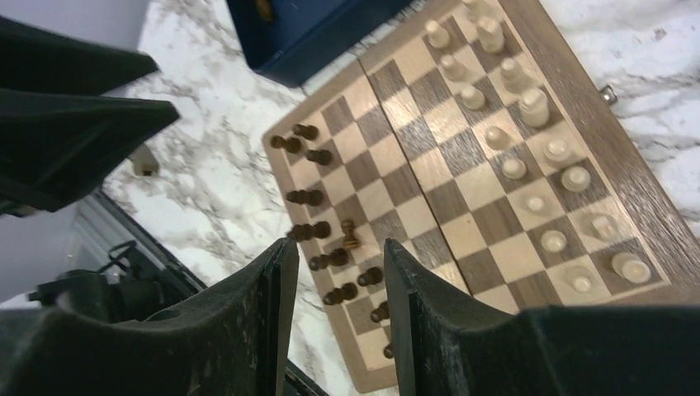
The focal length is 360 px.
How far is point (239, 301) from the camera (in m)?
0.082
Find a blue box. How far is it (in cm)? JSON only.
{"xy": [290, 45], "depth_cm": 34.4}
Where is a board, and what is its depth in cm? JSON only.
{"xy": [412, 181], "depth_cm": 31.3}
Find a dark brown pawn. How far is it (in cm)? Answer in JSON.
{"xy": [290, 143], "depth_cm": 36.5}
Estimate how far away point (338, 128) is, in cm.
35.1
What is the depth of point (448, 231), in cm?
29.7
